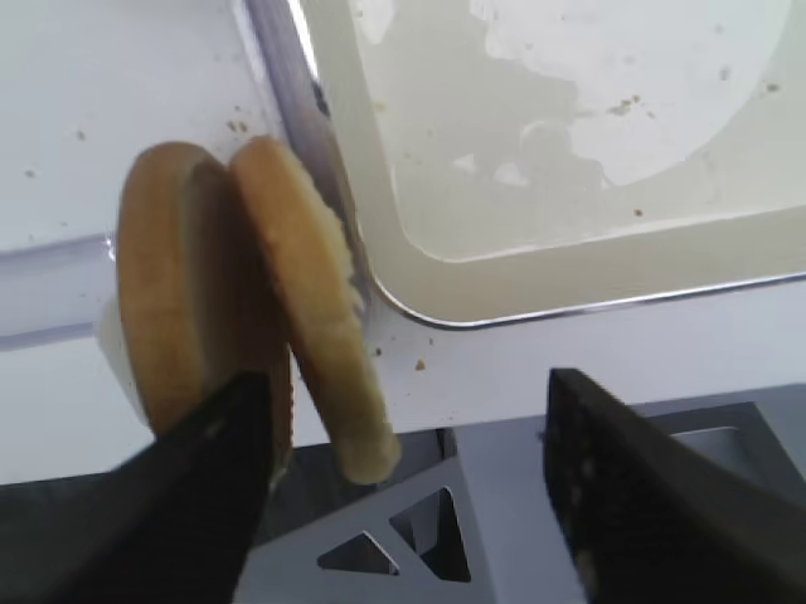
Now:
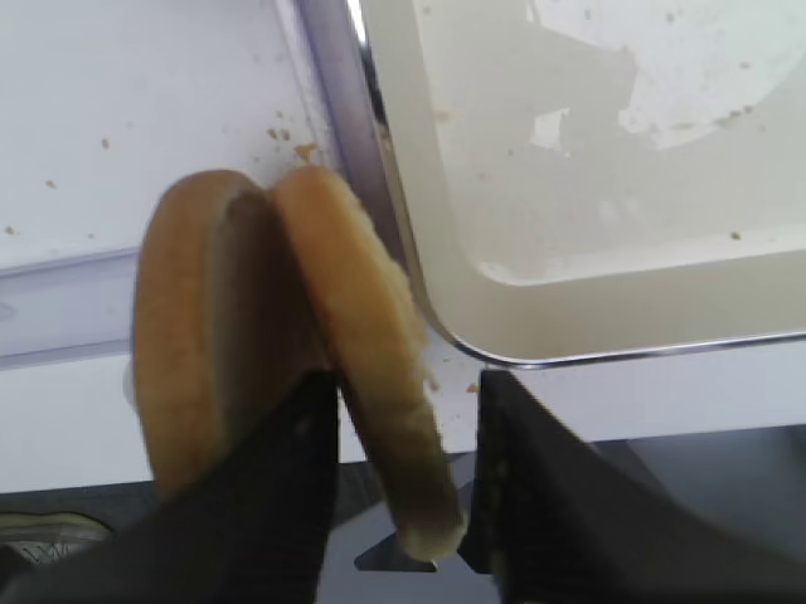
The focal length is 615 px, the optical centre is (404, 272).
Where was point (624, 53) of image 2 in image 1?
[529, 50]
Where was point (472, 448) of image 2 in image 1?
[423, 426]
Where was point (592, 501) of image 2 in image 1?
on the gripper
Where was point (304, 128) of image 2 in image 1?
[259, 121]
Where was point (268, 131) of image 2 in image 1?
[228, 123]
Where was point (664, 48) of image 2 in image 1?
[562, 46]
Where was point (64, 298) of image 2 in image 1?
[39, 284]
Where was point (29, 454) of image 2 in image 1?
[0, 446]
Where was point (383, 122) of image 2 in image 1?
[323, 106]
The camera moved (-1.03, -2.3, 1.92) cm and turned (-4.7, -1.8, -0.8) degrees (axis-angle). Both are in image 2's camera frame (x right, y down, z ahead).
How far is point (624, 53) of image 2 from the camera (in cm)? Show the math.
In image 1: (529, 50)
Lens distortion: small
Corrected for the turn = (529, 50) rotated by (4.7, 1.8, 0.8) degrees = (557, -9)
Shift in x = 557 - 624 = -67 px
Pixels from centre = 557 - 404 = 153 px
Depth = (focal length * move right - pixels from centre * move ahead) / shift = (615 * (-1.03) - 153 * 1.92) / (-67) = (-633.45 - 293.76) / (-67) = -927.21 / (-67) = 13.8 cm
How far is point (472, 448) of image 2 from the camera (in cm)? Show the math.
In image 1: (423, 426)
Lens distortion: small
Corrected for the turn = (423, 426) rotated by (4.7, 1.8, 0.8) degrees = (440, 374)
Shift in y = 374 - 448 = -74 px
Pixels from centre = 374 - 272 = 102 px
Depth = (focal length * move down - pixels from centre * move ahead) / shift = (615 * (-2.3) - 102 * 1.92) / (-74) = (-1414.5 - 195.84) / (-74) = -1610.34 / (-74) = 21.8 cm
